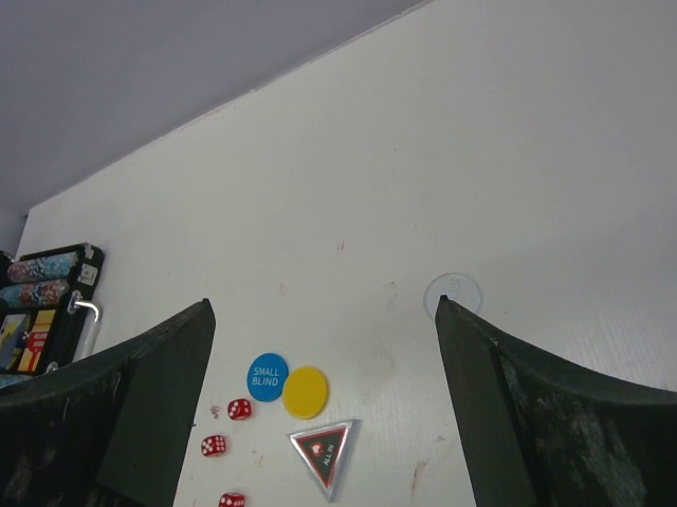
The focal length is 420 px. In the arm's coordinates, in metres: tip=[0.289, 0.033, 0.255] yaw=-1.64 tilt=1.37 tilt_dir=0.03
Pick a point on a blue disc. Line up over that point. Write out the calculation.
Blue disc: at (269, 370)
Spot straight below the gripper: (469, 397)
Error right in the image ≈ -0.199 m
Error up in the image ≈ 0.043 m
Image right, in the arm's axes = (cos(yaw), sin(yaw)) = (cos(-1.64), sin(-1.64)) = (-0.069, -0.998)
Image up, in the arm's axes = (-sin(yaw), cos(yaw)) = (0.998, -0.069)
Move = error right * image right + error up * image up = -0.199 * (-0.069, -0.998) + 0.043 * (0.998, -0.069) = (0.057, 0.196) m
New position = tip + move = (0.289, 0.033) + (0.057, 0.196) = (0.346, 0.229) m
Distance to move = sqrt(0.057^2 + 0.196^2) = 0.204 m
Lined up to begin with (within 0.02 m)? 0.204 >= 0.02, so no
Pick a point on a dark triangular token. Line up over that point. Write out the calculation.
Dark triangular token: at (323, 448)
Spot straight below the gripper: (469, 397)
Error right in the image ≈ -0.133 m
Error up in the image ≈ -0.034 m
Image right, in the arm's axes = (cos(yaw), sin(yaw)) = (cos(-1.64), sin(-1.64)) = (-0.069, -0.998)
Image up, in the arm's axes = (-sin(yaw), cos(yaw)) = (0.998, -0.069)
Move = error right * image right + error up * image up = -0.133 * (-0.069, -0.998) + (-0.034) * (0.998, -0.069) = (-0.025, 0.135) m
New position = tip + move = (0.289, 0.033) + (-0.025, 0.135) = (0.264, 0.168) m
Distance to move = sqrt((-0.025)^2 + 0.135^2) = 0.137 m
Lined up to begin with (within 0.02 m)? 0.137 >= 0.02, so no
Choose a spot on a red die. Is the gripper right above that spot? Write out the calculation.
Red die: at (238, 407)
Spot straight below the gripper: (469, 397)
Error right in the image ≈ -0.234 m
Error up in the image ≈ 0.008 m, ignoring height (the point only appears below the landing spot because of the viewpoint)
Image right, in the arm's axes = (cos(yaw), sin(yaw)) = (cos(-1.64), sin(-1.64)) = (-0.069, -0.998)
Image up, in the arm's axes = (-sin(yaw), cos(yaw)) = (0.998, -0.069)
Move = error right * image right + error up * image up = -0.234 * (-0.069, -0.998) + 0.008 * (0.998, -0.069) = (0.024, 0.233) m
New position = tip + move = (0.289, 0.033) + (0.024, 0.233) = (0.313, 0.266) m
Distance to move = sqrt(0.024^2 + 0.233^2) = 0.234 m
Lined up (within 0.02 m)? 0.234 >= 0.02, so no
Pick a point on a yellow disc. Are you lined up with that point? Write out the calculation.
Yellow disc: at (307, 388)
Spot straight below the gripper: (469, 397)
Error right in the image ≈ -0.153 m
Error up in the image ≈ 0.020 m
Image right, in the arm's axes = (cos(yaw), sin(yaw)) = (cos(-1.64), sin(-1.64)) = (-0.069, -0.998)
Image up, in the arm's axes = (-sin(yaw), cos(yaw)) = (0.998, -0.069)
Move = error right * image right + error up * image up = -0.153 * (-0.069, -0.998) + 0.020 * (0.998, -0.069) = (0.031, 0.151) m
New position = tip + move = (0.289, 0.033) + (0.031, 0.151) = (0.320, 0.184) m
Distance to move = sqrt(0.031^2 + 0.151^2) = 0.154 m
Lined up (within 0.02 m)? 0.154 >= 0.02, so no
